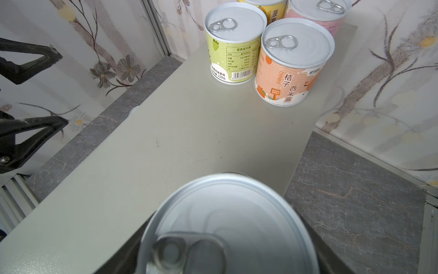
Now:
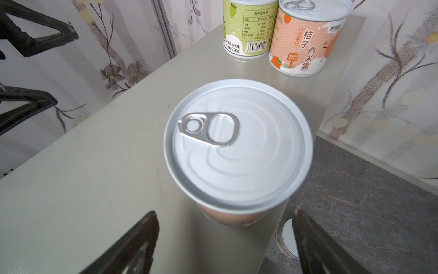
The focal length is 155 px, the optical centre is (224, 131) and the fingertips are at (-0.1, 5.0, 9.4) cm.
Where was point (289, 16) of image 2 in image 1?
[270, 59]
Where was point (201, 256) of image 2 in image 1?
out of view
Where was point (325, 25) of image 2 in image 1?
[304, 71]
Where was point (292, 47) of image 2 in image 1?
[274, 84]
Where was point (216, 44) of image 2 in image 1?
[203, 66]
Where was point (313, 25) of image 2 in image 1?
[292, 70]
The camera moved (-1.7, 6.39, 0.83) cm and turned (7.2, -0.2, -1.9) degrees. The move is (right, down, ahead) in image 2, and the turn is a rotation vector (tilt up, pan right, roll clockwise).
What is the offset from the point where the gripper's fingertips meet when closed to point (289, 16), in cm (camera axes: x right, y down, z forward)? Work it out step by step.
In image 1: (270, 59)
Lens distortion: small
With the camera's turn undone = (270, 59) rotated by (-7.2, 0.2, 1.9) degrees = (270, 83)
Disparity in y = 83 - 16 = 67 px
Pixels from centre = 83 - 131 = -48 px
Depth = (focal length * move down - pixels from centre * move ahead) / disparity = (155 * 6.39 - (-48) * 0.83) / 67 = (990.45 - (-39.84)) / 67 = 1030.29 / 67 = 15.4 cm
Right of the camera: about 6.4 cm
Down from the camera: about -10.7 cm
Offset = (right, down, depth) - fingertips = (6.4, -10.7, 15.4) - (-0.1, 5.0, 9.4) = (6.5, -15.7, 6.0) cm
If I closed now, would that point be between the fingertips? no
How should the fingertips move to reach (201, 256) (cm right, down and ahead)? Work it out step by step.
In image 1: out of view, so can't triangulate
Depth by eye: about 10.3 cm
Right of the camera: about -1.5 cm
Down from the camera: about 7.8 cm
Offset = (right, down, depth) - fingertips = (-1.5, 7.8, 10.3) - (-0.1, 5.0, 9.4) = (-1.4, 2.8, 0.9) cm
If I closed now, would that point be between the fingertips? no
